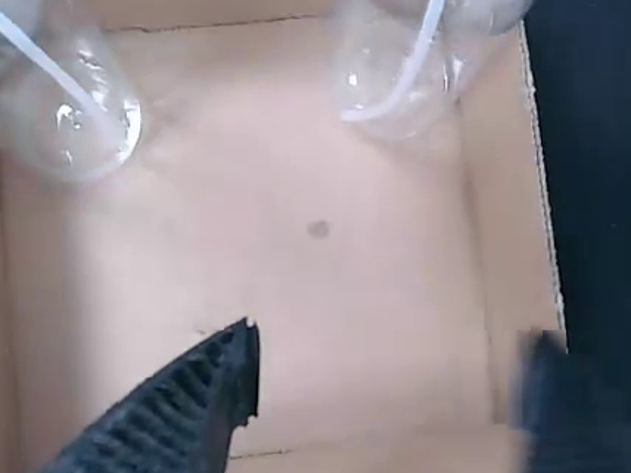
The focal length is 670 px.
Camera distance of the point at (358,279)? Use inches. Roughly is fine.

9

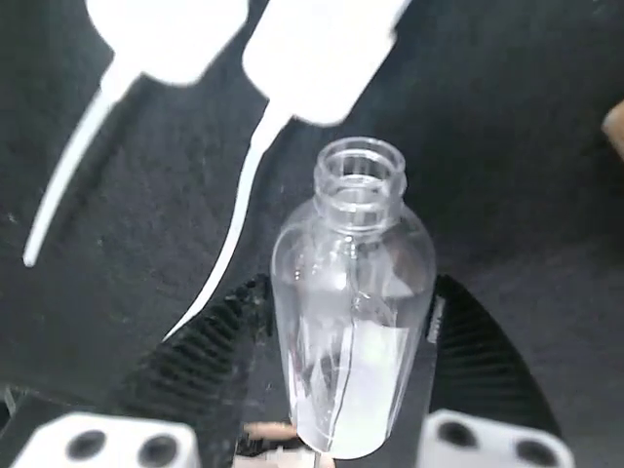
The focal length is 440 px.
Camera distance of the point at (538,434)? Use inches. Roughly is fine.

3

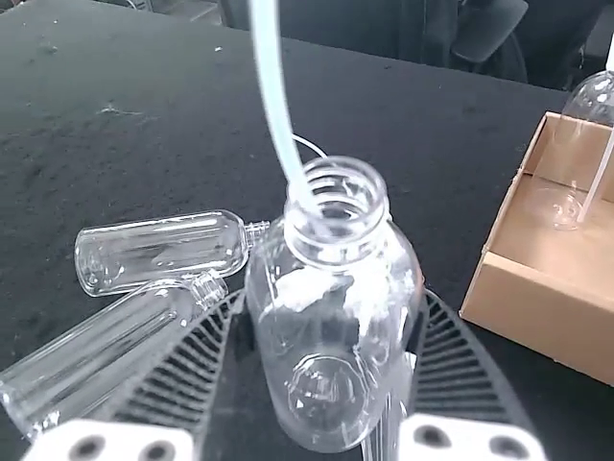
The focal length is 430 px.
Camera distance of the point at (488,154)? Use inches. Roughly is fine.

14

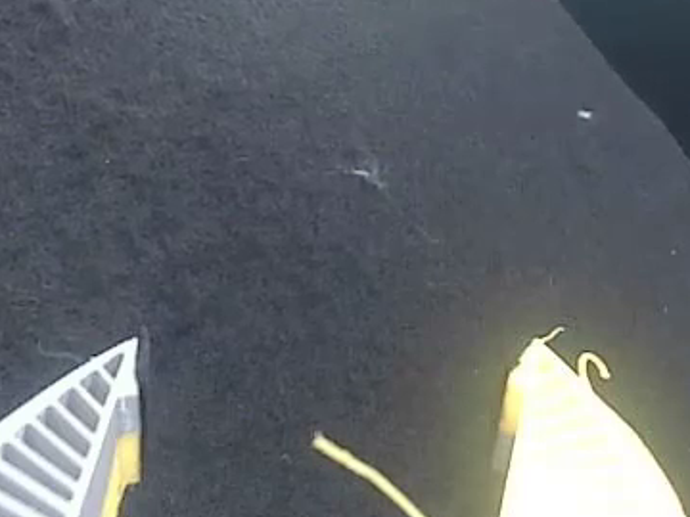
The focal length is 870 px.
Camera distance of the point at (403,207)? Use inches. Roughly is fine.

12

